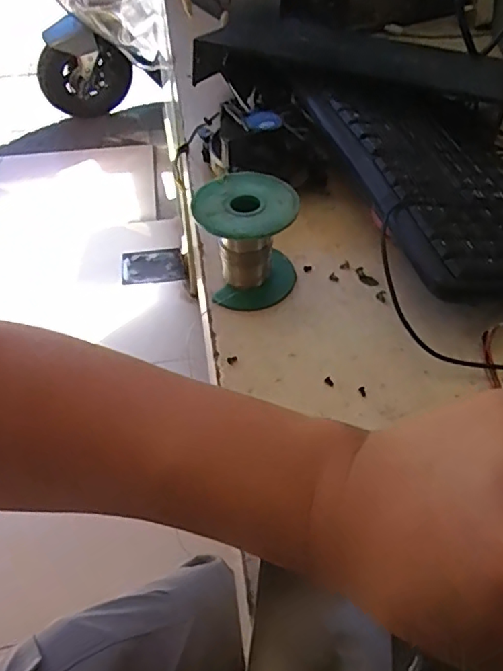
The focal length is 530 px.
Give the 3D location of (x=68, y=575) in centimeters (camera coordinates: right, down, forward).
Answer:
(-34.3, 45.1, 99.9)

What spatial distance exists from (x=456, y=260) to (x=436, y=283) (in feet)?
0.063

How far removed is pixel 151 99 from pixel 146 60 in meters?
0.286

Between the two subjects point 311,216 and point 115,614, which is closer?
point 311,216

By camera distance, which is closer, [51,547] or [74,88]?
[51,547]

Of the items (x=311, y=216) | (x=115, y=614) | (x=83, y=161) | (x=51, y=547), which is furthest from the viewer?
(x=83, y=161)

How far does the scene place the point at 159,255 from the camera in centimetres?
150.1

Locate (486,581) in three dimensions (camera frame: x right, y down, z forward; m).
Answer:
(0.057, 0.060, 0.130)

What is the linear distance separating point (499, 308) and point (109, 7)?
1.684 meters

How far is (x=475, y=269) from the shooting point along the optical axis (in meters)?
0.324

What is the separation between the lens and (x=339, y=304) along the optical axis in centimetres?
37.5

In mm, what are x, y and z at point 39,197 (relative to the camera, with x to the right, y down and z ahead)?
(-702, -457, 1763)

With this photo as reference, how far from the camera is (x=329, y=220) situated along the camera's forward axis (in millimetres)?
436

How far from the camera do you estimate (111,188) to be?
6.011 ft

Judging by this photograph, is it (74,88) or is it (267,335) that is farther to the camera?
(74,88)

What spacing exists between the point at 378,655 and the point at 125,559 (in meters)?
0.902

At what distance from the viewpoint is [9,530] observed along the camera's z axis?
0.980 metres

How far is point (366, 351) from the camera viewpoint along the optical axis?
34.7 centimetres

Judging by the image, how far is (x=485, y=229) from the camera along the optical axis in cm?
35.9

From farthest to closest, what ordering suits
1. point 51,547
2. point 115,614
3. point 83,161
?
point 83,161 > point 51,547 > point 115,614

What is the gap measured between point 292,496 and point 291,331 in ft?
0.609

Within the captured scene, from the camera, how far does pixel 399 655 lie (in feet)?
0.755

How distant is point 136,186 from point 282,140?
146.7 cm
